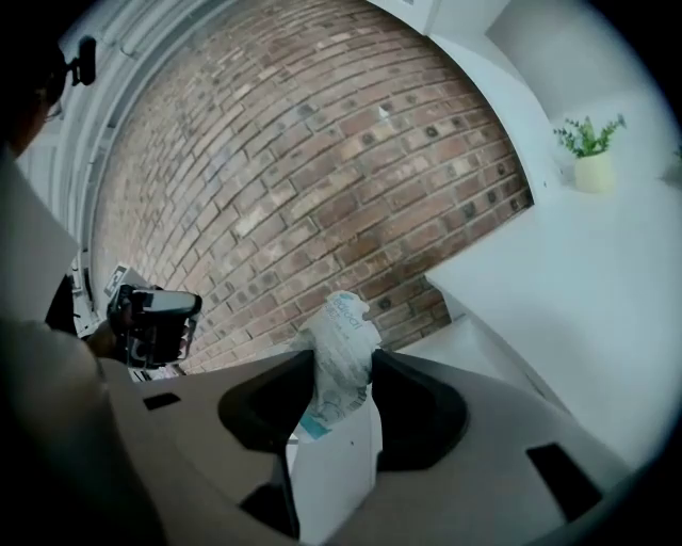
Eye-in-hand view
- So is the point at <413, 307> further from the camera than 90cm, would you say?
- No.
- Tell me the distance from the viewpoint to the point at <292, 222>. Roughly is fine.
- Approximately 42cm.
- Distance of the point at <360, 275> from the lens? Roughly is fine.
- Approximately 45cm.
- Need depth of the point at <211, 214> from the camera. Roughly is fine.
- Approximately 43cm.
